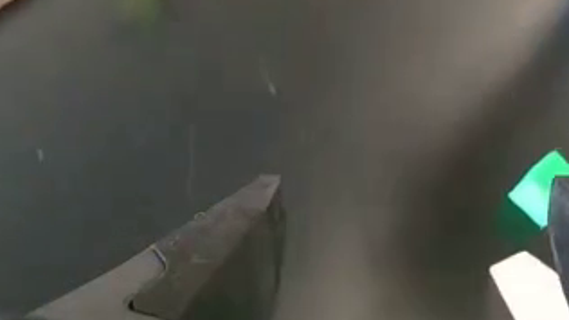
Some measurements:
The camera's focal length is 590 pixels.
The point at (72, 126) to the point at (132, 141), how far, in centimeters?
3 centimeters.
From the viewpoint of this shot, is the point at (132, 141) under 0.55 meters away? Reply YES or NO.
YES.
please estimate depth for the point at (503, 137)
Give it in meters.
0.38 meters.
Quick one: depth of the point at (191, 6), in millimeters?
390 millimeters.
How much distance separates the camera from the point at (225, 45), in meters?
0.38 meters.
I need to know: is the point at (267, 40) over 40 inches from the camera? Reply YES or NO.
NO.
